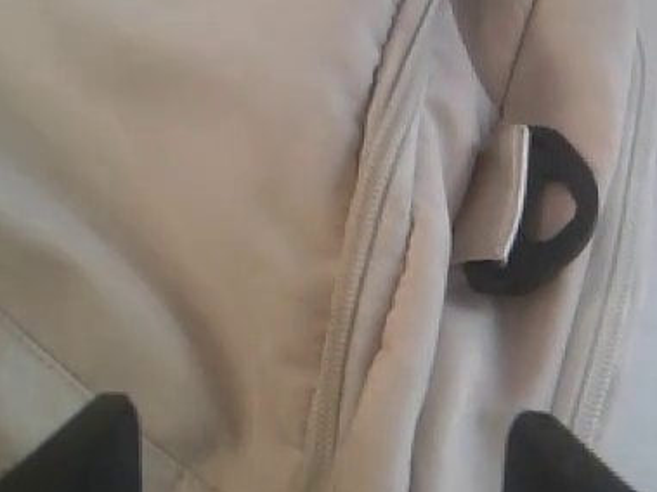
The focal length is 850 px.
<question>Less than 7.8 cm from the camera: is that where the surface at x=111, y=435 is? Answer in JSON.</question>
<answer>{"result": false}</answer>
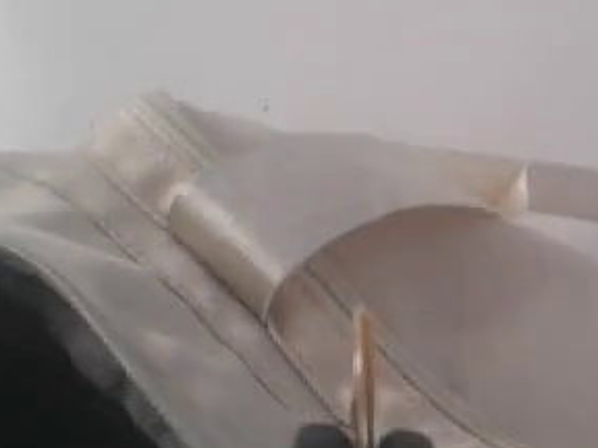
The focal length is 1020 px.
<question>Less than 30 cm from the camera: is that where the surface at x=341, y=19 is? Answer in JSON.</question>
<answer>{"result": false}</answer>
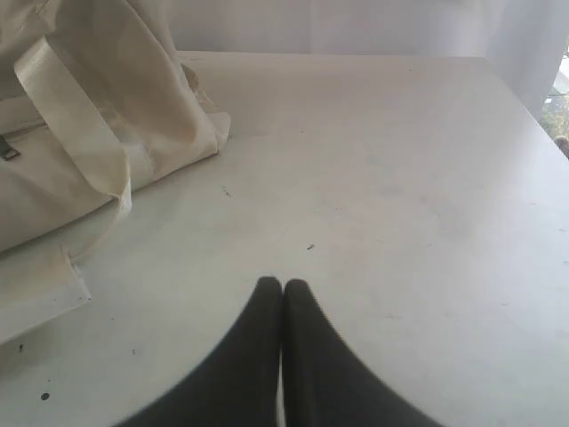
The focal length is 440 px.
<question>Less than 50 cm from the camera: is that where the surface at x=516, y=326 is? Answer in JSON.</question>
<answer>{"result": true}</answer>
